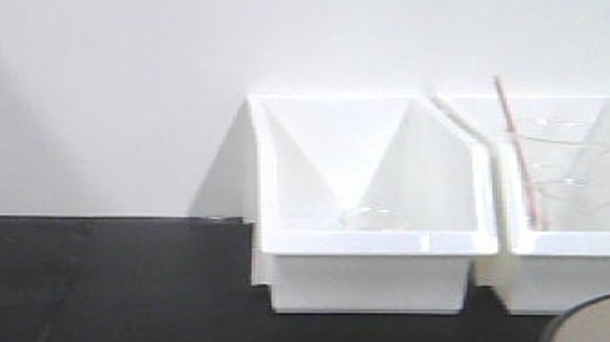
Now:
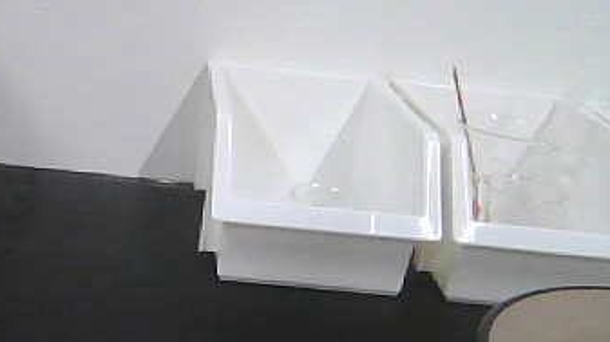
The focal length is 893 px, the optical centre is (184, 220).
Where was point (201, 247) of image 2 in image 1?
[254, 281]
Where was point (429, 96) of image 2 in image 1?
[473, 108]
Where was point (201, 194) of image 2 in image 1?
[250, 228]
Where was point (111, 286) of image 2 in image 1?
[168, 328]
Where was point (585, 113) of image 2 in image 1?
out of view
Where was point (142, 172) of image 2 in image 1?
[190, 212]
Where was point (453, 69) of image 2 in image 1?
[495, 78]
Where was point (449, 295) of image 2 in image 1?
[512, 308]
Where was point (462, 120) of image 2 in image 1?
[509, 129]
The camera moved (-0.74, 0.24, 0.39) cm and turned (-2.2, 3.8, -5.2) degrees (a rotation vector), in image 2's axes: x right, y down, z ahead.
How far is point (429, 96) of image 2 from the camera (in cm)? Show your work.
Match in image 1: (473, 108)
Lens distortion: small
Corrected for the turn = (473, 108) rotated by (2.2, -3.8, 5.2) degrees = (420, 99)
Parallax in x = 420 - 429 = -9 px, too small to triangulate
Depth by eye ≈ 77.6 cm
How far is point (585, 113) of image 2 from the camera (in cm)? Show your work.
Match in image 1: out of view, so can't triangulate
Depth by eye ≈ 74.2 cm
